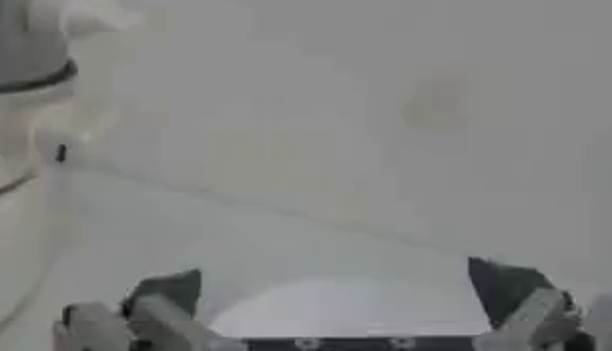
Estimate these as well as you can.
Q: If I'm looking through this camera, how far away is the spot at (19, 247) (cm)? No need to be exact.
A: 37 cm
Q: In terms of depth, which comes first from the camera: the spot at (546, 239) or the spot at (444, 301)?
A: The spot at (444, 301)
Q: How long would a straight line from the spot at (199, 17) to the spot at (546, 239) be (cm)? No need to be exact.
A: 41 cm
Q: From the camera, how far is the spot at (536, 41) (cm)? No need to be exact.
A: 61 cm
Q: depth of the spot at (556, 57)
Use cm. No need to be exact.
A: 61 cm
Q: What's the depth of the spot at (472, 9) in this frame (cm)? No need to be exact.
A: 60 cm
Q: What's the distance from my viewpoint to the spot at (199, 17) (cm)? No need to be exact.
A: 63 cm
